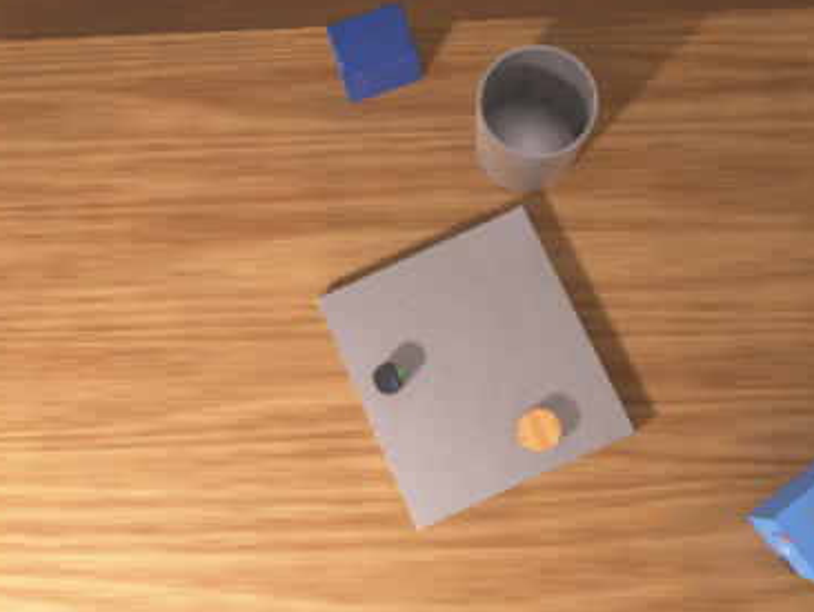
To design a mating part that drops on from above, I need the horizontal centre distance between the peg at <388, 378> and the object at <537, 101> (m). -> 0.21 metres.
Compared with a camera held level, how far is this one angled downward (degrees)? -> 81°.
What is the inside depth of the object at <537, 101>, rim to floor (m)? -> 0.09 metres.
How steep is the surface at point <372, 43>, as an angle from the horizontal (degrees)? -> 0°.
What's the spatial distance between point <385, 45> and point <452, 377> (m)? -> 0.25 metres.
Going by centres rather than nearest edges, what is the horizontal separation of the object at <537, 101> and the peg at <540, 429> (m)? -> 0.21 metres.
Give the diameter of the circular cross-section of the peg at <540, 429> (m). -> 0.03 metres.
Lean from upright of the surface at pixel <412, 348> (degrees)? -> 90°.
